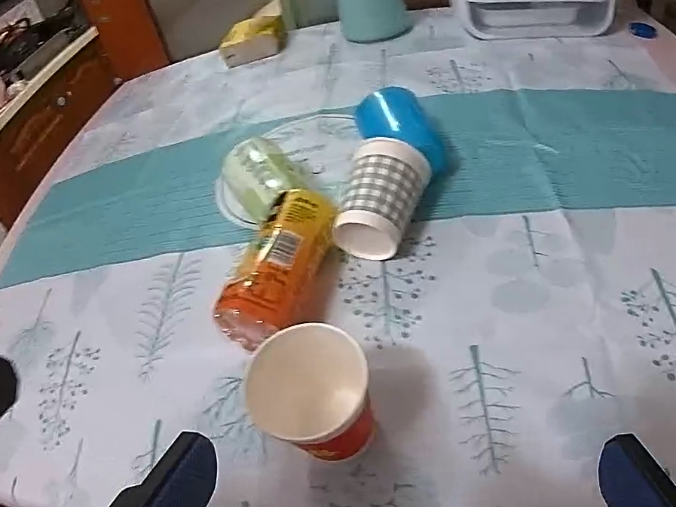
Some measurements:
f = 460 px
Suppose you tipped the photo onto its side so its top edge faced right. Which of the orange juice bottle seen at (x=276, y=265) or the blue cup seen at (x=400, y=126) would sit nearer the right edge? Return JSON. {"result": "the blue cup"}
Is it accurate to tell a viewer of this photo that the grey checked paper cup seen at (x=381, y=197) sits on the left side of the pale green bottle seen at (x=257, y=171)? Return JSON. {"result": "no"}
